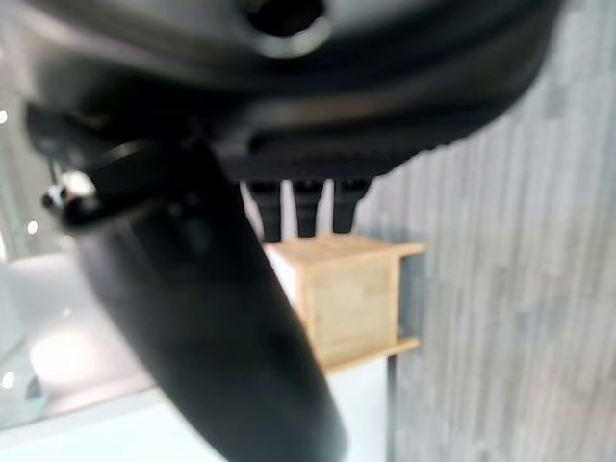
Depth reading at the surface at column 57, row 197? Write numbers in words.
six centimetres
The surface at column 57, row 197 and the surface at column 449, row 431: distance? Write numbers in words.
one hundred thirty-four centimetres
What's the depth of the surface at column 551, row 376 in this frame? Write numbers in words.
sixty-nine centimetres
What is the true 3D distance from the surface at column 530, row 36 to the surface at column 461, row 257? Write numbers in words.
ninety-three centimetres
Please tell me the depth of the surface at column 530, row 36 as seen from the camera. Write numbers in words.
six centimetres
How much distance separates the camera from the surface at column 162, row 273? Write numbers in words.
six centimetres
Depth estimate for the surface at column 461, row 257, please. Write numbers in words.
eighty-eight centimetres
